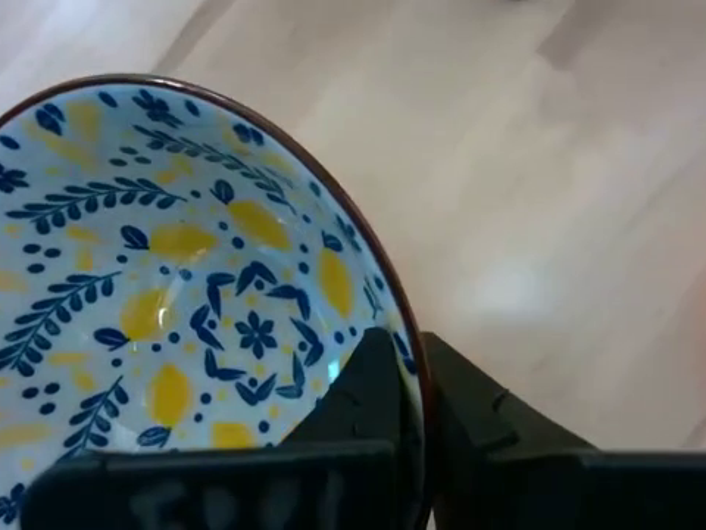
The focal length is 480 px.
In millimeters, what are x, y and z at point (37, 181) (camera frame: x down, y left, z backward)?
(-19, 71, -108)

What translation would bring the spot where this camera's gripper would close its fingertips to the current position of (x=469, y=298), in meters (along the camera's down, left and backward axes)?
(-0.009, -0.025, -0.045)

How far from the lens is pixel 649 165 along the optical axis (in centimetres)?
15.3

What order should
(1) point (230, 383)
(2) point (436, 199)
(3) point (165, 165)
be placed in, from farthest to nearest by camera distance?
(2) point (436, 199) > (1) point (230, 383) > (3) point (165, 165)

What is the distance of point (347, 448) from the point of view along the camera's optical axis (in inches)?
1.43

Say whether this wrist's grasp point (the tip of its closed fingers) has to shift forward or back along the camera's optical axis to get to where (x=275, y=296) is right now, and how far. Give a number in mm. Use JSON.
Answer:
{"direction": "forward", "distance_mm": 20}

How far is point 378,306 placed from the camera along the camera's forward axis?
0.310 ft

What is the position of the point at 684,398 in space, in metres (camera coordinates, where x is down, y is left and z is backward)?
(0.044, -0.109, -0.151)

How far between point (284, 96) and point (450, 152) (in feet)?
0.19

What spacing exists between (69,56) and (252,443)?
13.9 centimetres

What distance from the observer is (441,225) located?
0.509ft

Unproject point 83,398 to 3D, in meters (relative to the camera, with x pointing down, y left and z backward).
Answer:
(0.037, 0.074, -0.132)

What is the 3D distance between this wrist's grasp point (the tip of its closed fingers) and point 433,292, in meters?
0.05

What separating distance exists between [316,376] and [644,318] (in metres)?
0.11

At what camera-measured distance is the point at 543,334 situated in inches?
6.03

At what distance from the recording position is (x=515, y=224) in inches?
6.08

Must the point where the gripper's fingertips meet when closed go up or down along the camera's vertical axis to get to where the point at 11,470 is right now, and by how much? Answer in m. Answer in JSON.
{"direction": "down", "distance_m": 0.032}

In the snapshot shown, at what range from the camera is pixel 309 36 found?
15.8 cm

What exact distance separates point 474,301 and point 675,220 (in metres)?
0.07

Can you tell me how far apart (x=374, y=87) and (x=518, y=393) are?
0.11 meters

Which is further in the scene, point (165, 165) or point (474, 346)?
point (474, 346)

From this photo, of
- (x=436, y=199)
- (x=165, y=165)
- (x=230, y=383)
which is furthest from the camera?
(x=436, y=199)

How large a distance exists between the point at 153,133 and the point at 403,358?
6.9cm

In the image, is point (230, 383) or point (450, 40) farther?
point (450, 40)

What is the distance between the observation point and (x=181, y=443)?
0.13 meters

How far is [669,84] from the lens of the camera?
15.4 centimetres

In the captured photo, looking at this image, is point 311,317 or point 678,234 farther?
point 678,234
